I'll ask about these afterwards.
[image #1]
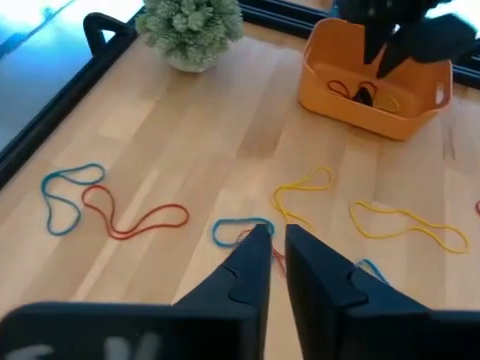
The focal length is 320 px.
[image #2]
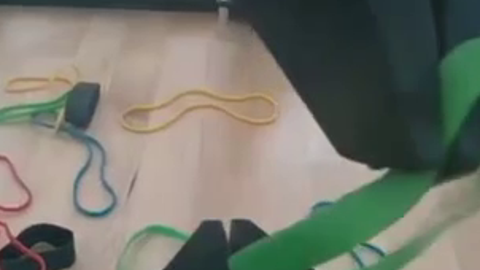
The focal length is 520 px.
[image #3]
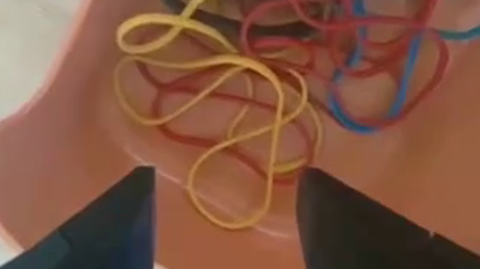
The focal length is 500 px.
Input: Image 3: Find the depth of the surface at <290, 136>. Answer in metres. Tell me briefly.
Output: Somewhere near 0.213 meters.
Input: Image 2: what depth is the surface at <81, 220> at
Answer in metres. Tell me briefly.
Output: 0.375 meters.
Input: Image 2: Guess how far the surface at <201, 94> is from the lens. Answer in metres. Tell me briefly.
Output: Roughly 0.504 meters.
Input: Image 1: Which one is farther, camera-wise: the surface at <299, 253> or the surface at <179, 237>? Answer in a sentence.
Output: My answer is the surface at <179, 237>.
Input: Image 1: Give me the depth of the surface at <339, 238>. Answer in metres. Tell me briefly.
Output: Around 0.385 meters.
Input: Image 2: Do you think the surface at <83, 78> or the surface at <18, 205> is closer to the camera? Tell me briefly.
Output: Should be the surface at <18, 205>.
